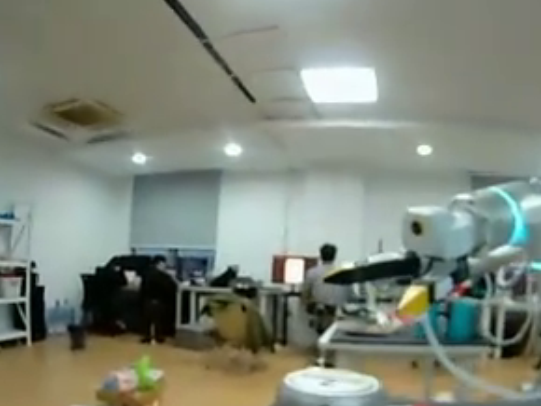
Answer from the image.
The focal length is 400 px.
What depth would a depth sensor at the camera report for point (500,56)? In m, please. Answer in JSON.

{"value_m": 2.42}

What depth would a depth sensor at the camera report for point (148,362)? In m, please. Answer in JSON.

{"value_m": 2.49}

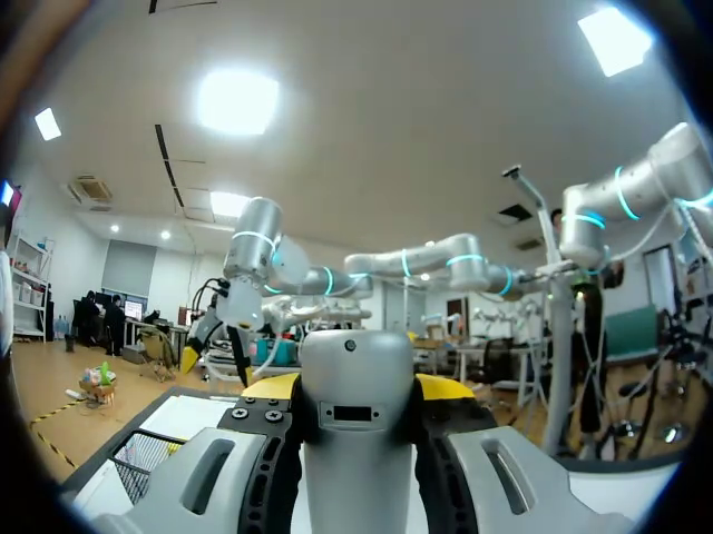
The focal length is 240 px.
What depth would a depth sensor at the camera report for point (488,228)? In m, please. Answer in JSON.

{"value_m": 3.41}

What depth would a depth sensor at the camera report for point (344,245)? In m, please. Answer in JSON.

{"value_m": 4.40}

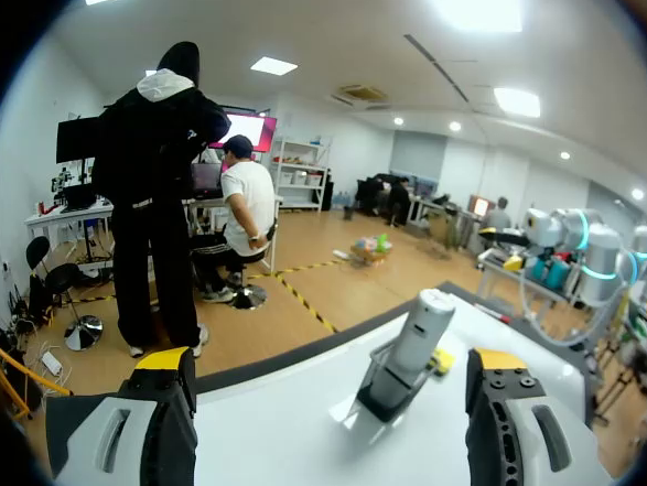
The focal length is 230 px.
What depth would a depth sensor at the camera report for point (331,161)? In m, please. Answer in JSON.

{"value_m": 5.18}

What depth would a depth sensor at the camera report for point (423,87)? In m, please. Answer in JSON.

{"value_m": 2.68}

